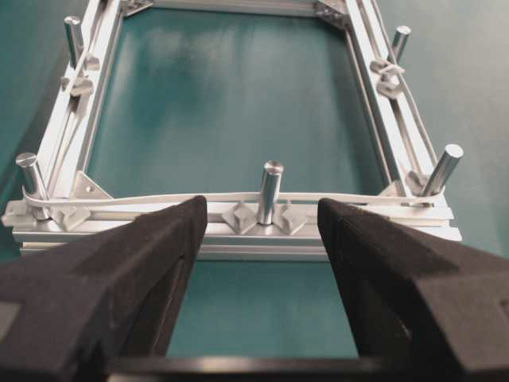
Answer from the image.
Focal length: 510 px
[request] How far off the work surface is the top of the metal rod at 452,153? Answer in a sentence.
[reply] The top of the metal rod at 452,153 is 80 mm above the work surface.
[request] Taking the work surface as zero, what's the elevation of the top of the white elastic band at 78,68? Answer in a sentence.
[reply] Measured up from the work surface, the highest point of the white elastic band at 78,68 is at 49 mm.
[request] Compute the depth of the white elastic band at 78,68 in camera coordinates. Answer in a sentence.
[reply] Judging by eye, the white elastic band at 78,68 is 424 mm from the camera.
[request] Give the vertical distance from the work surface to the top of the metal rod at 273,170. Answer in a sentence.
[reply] The top of the metal rod at 273,170 is 80 mm above the work surface.
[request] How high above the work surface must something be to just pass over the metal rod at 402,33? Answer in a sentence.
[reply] The top of the metal rod at 402,33 is 82 mm above the work surface.
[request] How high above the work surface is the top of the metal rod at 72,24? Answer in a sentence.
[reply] Measured up from the work surface, the highest point of the metal rod at 72,24 is at 82 mm.
